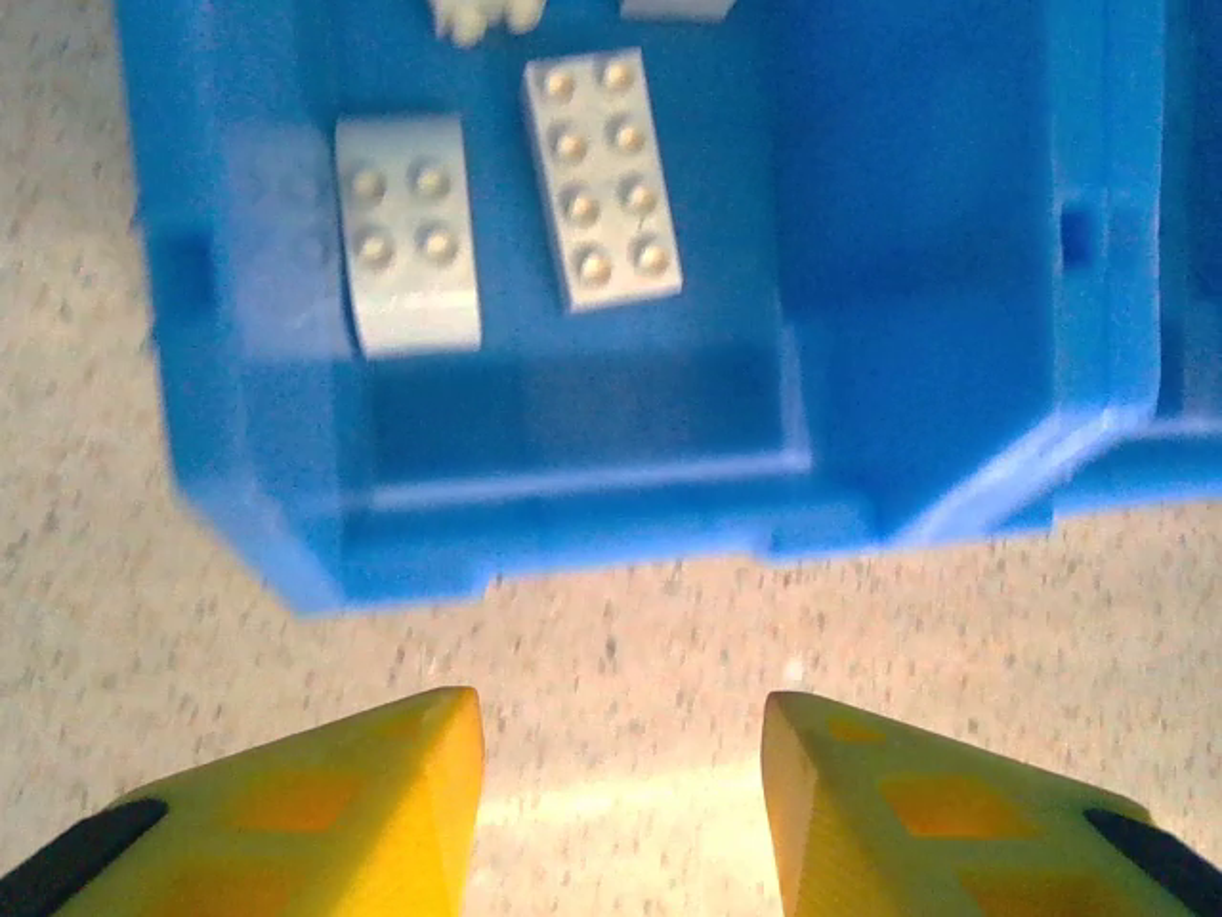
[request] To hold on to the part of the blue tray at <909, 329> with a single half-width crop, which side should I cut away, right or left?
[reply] left
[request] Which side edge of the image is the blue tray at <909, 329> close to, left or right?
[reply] right
